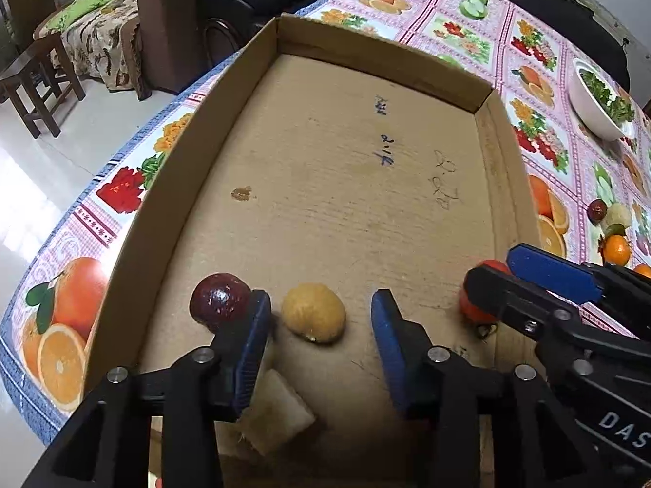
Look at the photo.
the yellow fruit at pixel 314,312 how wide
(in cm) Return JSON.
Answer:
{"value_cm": 3.0}
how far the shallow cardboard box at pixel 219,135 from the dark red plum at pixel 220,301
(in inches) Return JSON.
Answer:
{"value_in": 4.2}
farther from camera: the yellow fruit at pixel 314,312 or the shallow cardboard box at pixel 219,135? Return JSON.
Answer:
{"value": "shallow cardboard box"}
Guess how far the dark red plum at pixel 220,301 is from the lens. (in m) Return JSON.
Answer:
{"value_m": 0.118}
